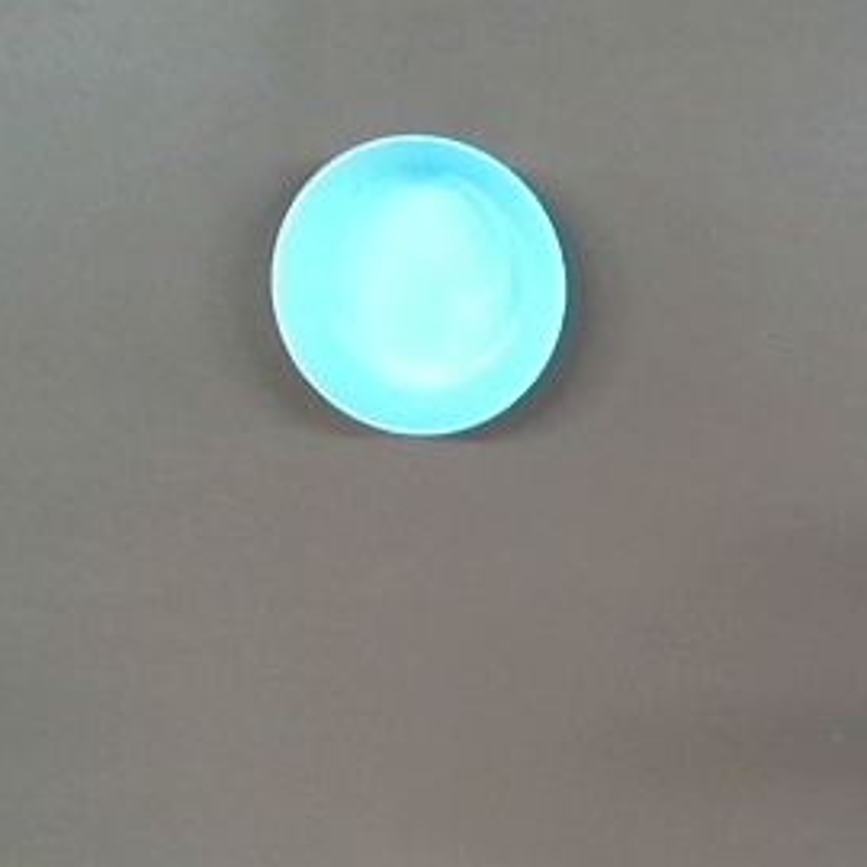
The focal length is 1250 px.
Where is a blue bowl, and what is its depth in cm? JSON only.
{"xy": [415, 268], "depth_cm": 54.5}
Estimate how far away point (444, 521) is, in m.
0.58
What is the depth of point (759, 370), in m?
0.57
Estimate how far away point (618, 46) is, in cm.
52.4
